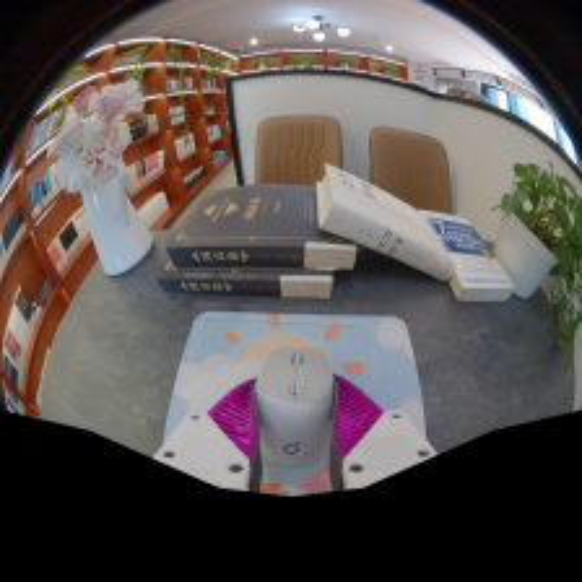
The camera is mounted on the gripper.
- Measure how far the point at (118, 164) and the point at (229, 367) are from each other.
a: 31.7 cm
b: 15.3 cm
- a
- Measure how far the point at (271, 279) and the point at (118, 333) are from each other.
a: 11.9 cm
b: 23.8 cm
- b
- Measure how far the point at (318, 136) and the point at (442, 450) are from each other.
a: 344.8 cm
b: 200.6 cm
c: 592.5 cm
d: 116.7 cm
- d
- Camera distance of the point at (118, 333)?
a: 44.3 cm
b: 24.9 cm
c: 78.8 cm
d: 140.2 cm
- b
- What's the camera depth reading for the point at (271, 279)?
a: 26.5 cm
b: 8.6 cm
c: 15.1 cm
- a
- Which is further into the scene, the point at (229, 367) or the point at (318, 136)?
a: the point at (318, 136)
b: the point at (229, 367)
- a
- Tell me if the point at (118, 164) is beyond 52 cm from the camera.
a: No
b: Yes
- a
- Where along the depth axis is the point at (442, 450), counting from the camera?
a: 9.9 cm
b: 19.3 cm
c: 13.8 cm
- c
